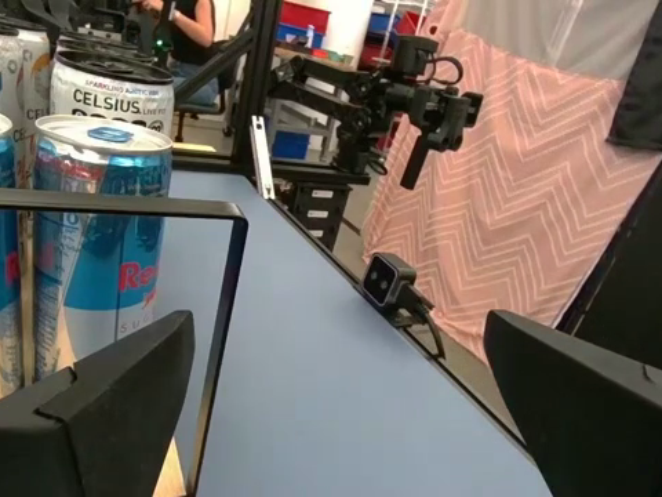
For this image, is the spot at <451, 418> less than 16 centimeters away from the camera? No
depth from camera for the spot at <517, 358>
(Unit: cm) A rough figure will do. Just the number. 10
depth from camera for the spot at <444, 378>
(Unit: cm) A rough figure will do. Just the number. 39
Could you estimate how far the spot at <541, 283> is from the camera (cm)? A rough figure will do. Just the number. 181
